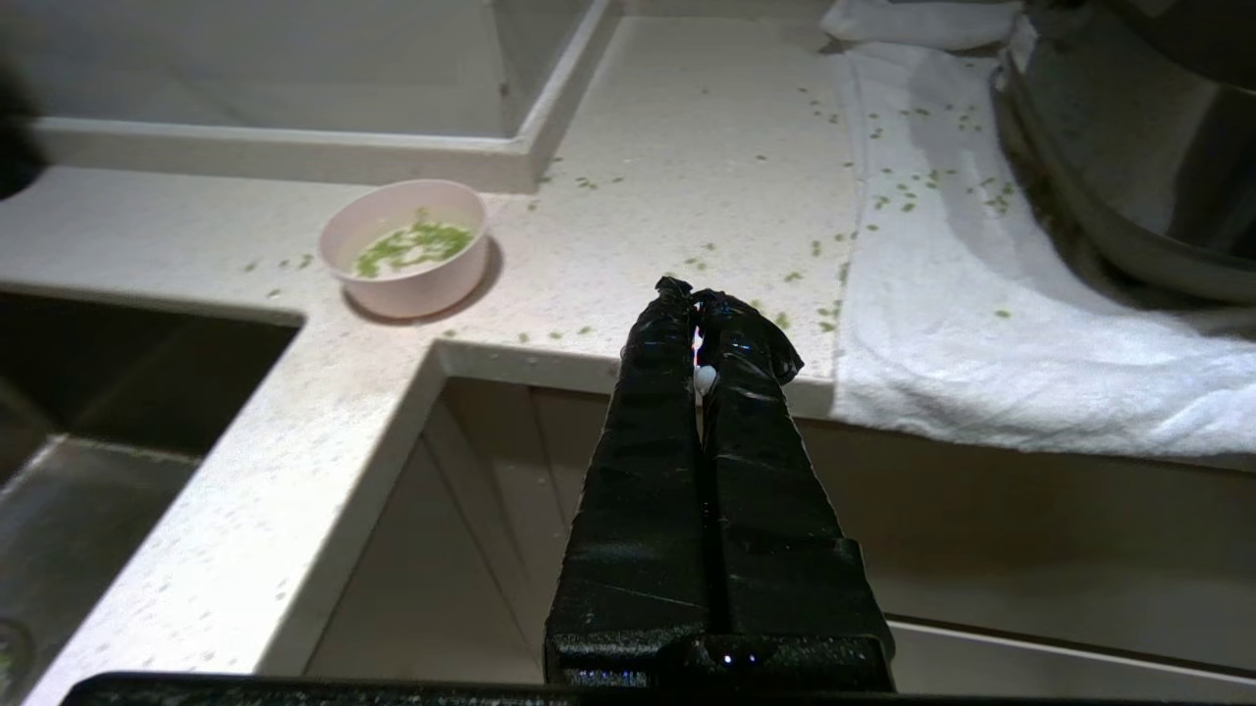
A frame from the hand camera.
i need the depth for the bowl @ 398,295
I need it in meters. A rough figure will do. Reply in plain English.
The distance between the lens and the bowl @ 398,295 is 0.43m.

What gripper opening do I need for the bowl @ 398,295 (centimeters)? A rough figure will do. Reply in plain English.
The true width of the bowl @ 398,295 is 12cm.

